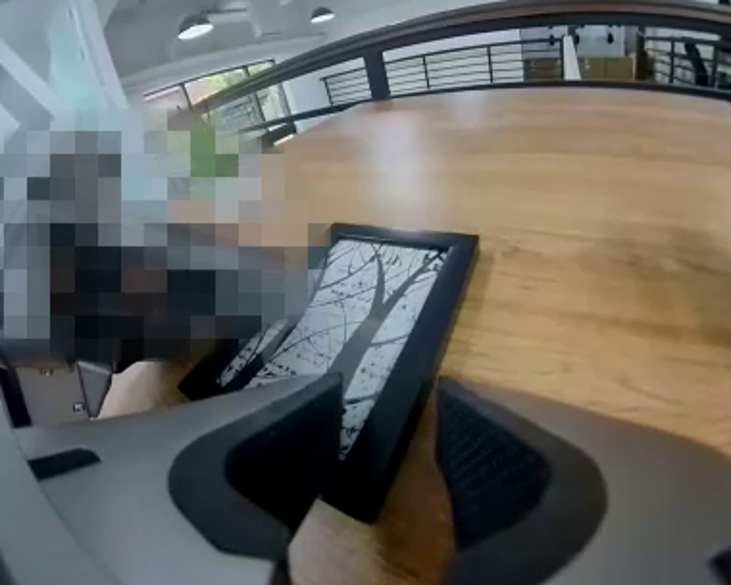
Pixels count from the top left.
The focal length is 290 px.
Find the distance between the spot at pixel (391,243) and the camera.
I'd estimate 7.3 inches.
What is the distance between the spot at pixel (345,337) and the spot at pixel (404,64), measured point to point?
Close to 246.0 inches.
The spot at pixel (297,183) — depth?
About 13.9 inches.
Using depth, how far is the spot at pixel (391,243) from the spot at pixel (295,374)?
Just about 3.9 inches.
